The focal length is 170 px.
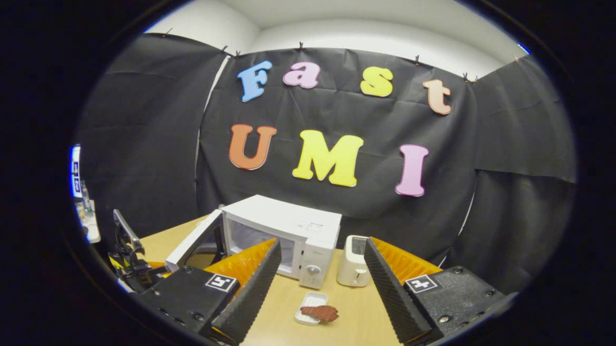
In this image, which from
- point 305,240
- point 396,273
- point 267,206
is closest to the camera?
point 396,273

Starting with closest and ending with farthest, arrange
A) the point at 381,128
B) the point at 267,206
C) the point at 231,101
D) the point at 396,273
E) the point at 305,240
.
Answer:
the point at 396,273 < the point at 305,240 < the point at 267,206 < the point at 381,128 < the point at 231,101

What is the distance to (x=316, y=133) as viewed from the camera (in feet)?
3.060

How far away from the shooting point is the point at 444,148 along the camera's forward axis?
2.244 ft

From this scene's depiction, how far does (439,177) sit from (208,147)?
1421mm

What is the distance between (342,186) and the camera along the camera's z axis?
900mm

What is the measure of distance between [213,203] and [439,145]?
4.733 feet

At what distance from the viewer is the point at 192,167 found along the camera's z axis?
945 millimetres

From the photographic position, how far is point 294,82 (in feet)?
3.060

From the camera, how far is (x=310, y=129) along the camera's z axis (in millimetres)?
945

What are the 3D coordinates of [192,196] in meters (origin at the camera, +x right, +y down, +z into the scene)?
(-0.816, 0.178, 0.967)

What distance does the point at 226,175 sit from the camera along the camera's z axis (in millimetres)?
1008

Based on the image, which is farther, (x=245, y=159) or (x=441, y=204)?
(x=245, y=159)

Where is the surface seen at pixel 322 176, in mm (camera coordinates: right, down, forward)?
(81, 23, 926)

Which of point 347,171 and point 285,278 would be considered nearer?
point 285,278

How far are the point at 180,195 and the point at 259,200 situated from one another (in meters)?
0.624

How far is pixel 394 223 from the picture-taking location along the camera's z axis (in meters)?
0.798

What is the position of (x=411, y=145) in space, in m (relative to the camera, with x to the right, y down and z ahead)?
(0.547, -0.174, 0.767)

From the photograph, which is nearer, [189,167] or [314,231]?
[314,231]

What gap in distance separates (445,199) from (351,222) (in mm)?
565

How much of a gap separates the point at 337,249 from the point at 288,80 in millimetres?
1179

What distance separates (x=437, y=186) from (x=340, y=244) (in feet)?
2.199

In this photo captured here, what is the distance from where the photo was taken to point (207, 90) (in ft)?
2.914
